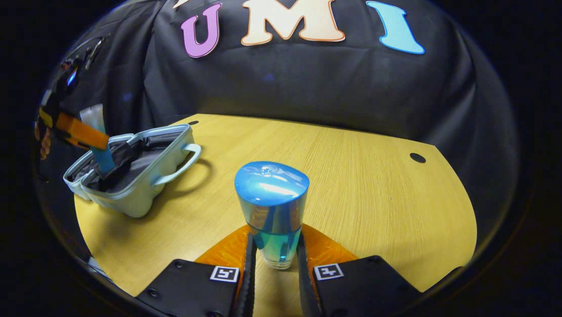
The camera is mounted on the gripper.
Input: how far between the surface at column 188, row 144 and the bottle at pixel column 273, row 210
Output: ~13.7 inches
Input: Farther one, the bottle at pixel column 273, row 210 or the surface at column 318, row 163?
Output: The surface at column 318, row 163
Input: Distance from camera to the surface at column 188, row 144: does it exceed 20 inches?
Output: No
